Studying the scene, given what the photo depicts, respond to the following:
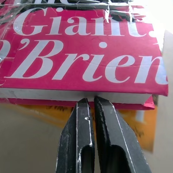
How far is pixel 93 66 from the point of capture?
9.9cm

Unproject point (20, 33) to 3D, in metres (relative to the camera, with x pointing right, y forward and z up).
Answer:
(-0.055, 0.115, 0.044)

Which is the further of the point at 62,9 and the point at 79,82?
the point at 62,9

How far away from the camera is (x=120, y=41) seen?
10.9 cm

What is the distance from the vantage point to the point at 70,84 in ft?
0.30

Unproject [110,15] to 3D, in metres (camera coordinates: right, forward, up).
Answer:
(0.020, 0.122, 0.061)

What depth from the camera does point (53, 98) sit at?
0.11m

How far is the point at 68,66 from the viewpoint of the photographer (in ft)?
0.33

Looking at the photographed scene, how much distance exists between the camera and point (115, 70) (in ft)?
0.32

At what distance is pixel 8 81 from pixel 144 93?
0.09 m

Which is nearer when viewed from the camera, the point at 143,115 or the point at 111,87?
the point at 111,87

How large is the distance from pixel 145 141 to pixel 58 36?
0.365ft

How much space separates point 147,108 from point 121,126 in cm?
5.0

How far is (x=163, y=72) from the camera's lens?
0.10 m

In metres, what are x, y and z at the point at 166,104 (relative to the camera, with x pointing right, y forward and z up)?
(0.076, 0.139, -0.017)

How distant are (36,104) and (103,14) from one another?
3.73 inches

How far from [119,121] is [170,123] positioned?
0.09 m

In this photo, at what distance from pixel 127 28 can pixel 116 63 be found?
36 mm

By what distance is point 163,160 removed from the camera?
117mm

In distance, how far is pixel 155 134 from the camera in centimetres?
12.5
